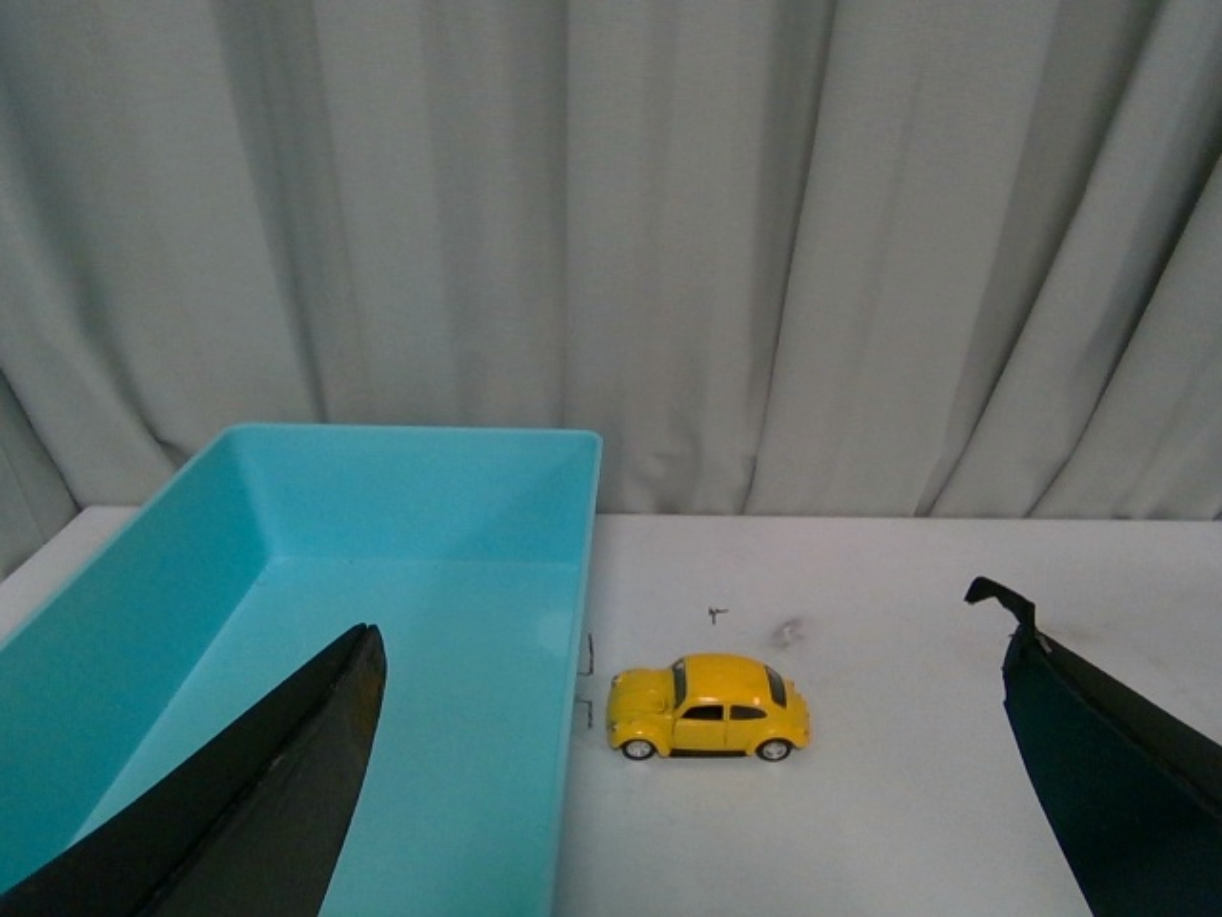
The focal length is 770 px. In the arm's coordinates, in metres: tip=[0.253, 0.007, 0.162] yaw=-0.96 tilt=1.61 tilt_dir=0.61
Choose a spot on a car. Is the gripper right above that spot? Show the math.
Car: pixel (718, 702)
Spot straight below the gripper: below the image
Error right in the image: about 0.051 m
Error up in the image: about 0.198 m
Image right, in the arm's axes = (cos(yaw), sin(yaw)) = (cos(-0.96), sin(-0.96)) = (0.574, -0.819)
Image up, in the arm's axes = (-sin(yaw), cos(yaw)) = (0.819, 0.574)
Move = error right * image right + error up * image up = 0.051 * (0.574, -0.819) + 0.198 * (0.819, 0.574) = (0.191, 0.072) m
Goal = tip + move = (0.253, 0.007) + (0.191, 0.072) = (0.444, 0.079) m
Length of the move = sqrt(0.191^2 + 0.072^2) = 0.204 m
Lined up (within 0.02 m)? 0.204 >= 0.02, so no
